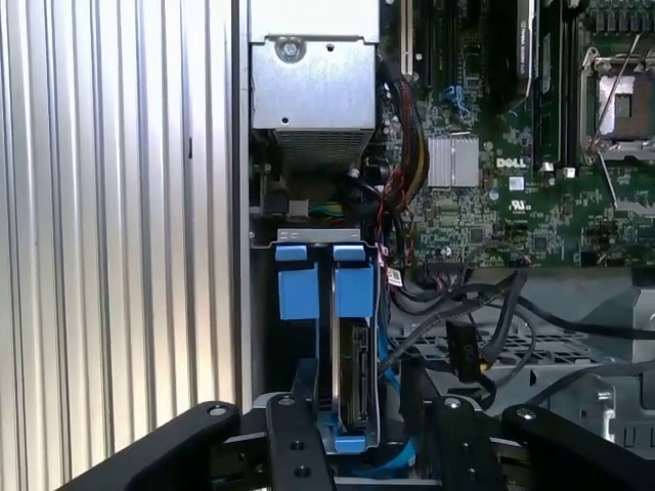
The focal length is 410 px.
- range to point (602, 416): 22.3 centimetres
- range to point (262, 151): 23.1 centimetres
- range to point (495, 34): 32.4 centimetres
